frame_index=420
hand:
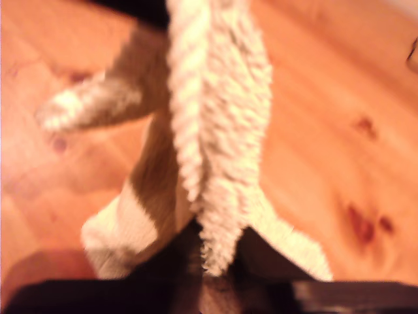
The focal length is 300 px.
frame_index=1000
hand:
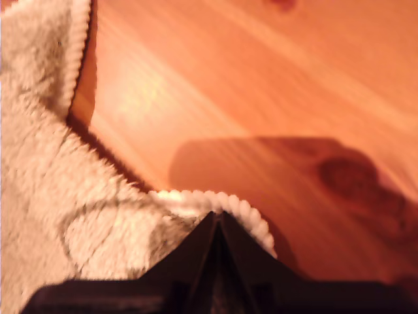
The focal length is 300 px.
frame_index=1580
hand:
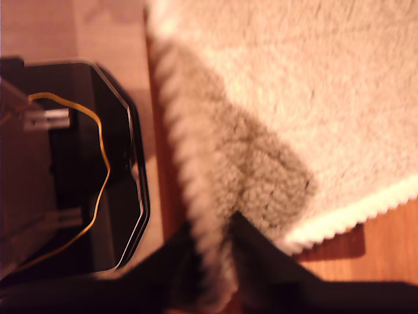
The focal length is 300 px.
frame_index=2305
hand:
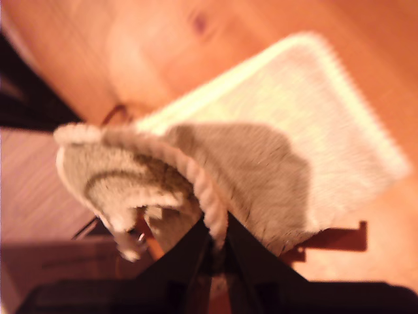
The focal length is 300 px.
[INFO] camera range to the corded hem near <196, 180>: 11 cm
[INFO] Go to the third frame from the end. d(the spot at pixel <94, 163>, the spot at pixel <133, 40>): 8 cm
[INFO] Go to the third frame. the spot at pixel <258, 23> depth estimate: 14 cm
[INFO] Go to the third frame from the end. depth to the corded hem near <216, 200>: 13 cm
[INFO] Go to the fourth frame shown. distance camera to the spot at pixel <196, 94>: 25 cm
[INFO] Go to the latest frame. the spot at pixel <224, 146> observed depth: 23 cm
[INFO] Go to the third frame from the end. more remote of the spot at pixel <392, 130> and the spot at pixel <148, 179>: the spot at pixel <148, 179>
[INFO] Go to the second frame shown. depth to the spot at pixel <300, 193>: 13 cm
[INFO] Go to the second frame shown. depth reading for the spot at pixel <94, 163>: 15 cm
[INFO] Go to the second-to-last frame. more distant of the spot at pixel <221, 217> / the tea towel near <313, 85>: the tea towel near <313, 85>
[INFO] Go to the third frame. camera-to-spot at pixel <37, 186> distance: 66 cm
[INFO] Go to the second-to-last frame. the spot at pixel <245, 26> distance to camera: 14 cm
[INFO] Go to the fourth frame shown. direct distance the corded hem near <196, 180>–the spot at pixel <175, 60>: 17 cm
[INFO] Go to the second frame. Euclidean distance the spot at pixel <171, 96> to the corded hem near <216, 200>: 6 cm
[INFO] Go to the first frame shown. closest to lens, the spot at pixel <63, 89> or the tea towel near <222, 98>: the tea towel near <222, 98>
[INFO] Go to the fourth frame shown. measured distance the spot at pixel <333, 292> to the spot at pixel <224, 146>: 18 cm
